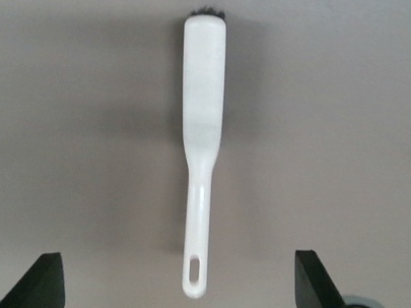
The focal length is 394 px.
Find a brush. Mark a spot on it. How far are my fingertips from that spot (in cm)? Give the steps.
Where the fingertips would meet: at (179, 257), depth ≈ 16.4 cm
Brush: at (205, 103), depth ≈ 38.3 cm
Forward = object depth − fingertip depth = 38.3 − 16.4 = 21.9 cm
Right of the fingertips ≈ 1.1 cm
Down from the fingertips ≈ -7.1 cm
Distance = √(forward² + right² + down²) = √(21.9² + 1.1² + (-7.1)²) = 23.0 cm
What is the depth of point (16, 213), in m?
0.489
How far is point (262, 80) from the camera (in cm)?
41.7
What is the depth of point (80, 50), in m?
0.422
